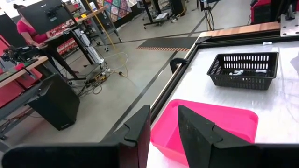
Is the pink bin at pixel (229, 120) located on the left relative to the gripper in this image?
no
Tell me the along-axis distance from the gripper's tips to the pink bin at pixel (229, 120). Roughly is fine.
18 cm
